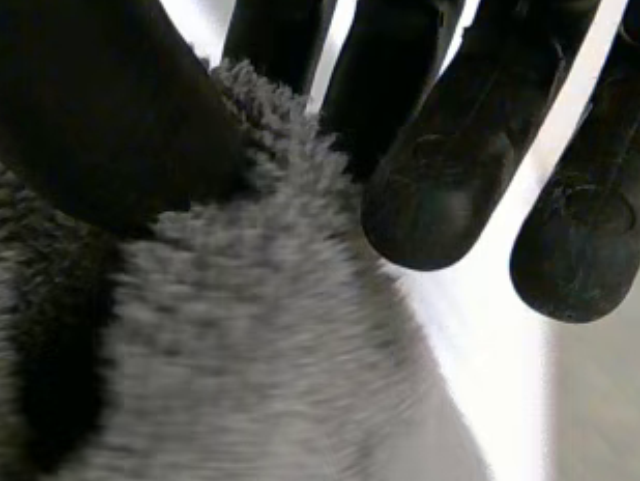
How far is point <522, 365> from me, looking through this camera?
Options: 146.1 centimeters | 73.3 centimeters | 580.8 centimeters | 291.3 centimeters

73.3 centimeters

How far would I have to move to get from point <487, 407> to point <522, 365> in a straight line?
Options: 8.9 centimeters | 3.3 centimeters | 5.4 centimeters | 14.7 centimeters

8.9 centimeters

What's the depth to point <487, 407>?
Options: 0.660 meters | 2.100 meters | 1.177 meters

0.660 meters

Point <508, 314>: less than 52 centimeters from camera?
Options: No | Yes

No

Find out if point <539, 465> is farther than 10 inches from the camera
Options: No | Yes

Yes

